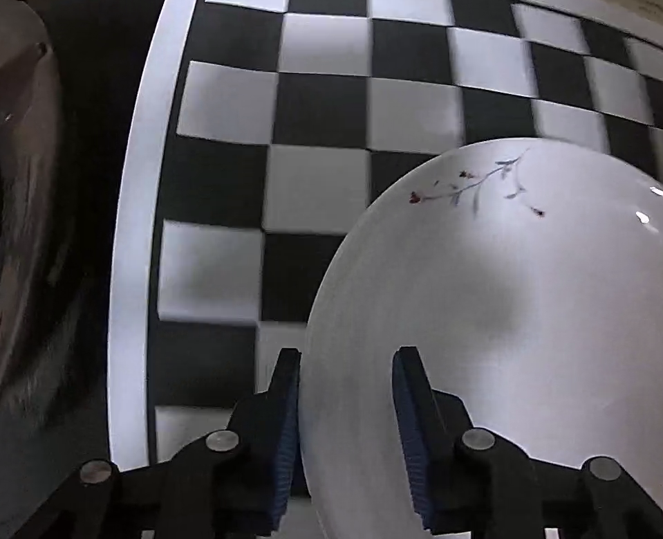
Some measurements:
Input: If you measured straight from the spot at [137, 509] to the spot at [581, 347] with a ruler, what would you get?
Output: 16.1 centimeters.
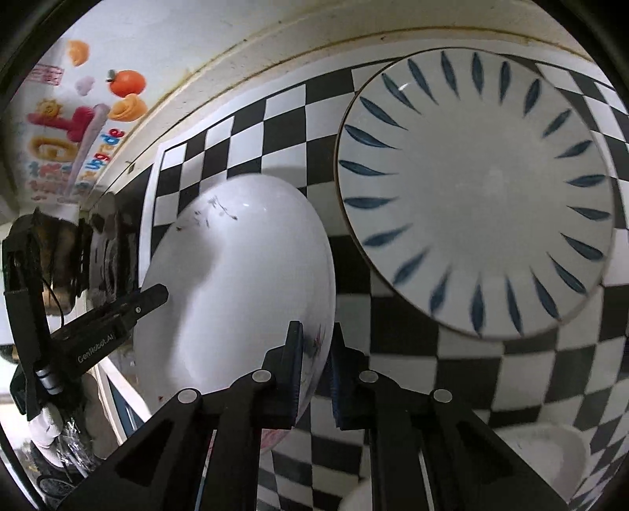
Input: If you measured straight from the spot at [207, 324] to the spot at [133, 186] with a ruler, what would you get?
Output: 34.2 centimeters.
